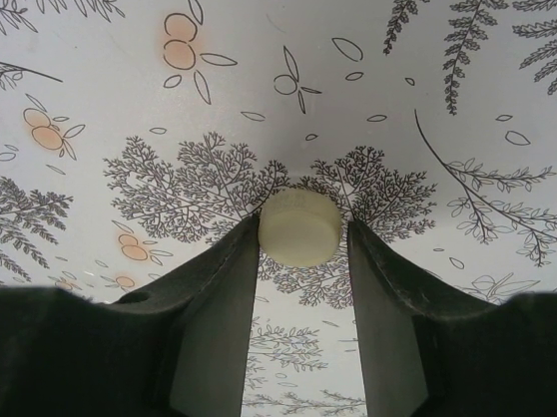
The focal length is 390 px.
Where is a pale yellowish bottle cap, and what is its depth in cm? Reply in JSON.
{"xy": [300, 227], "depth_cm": 13.5}
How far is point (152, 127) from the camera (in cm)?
12.9
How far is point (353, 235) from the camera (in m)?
0.12
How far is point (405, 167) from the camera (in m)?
0.13
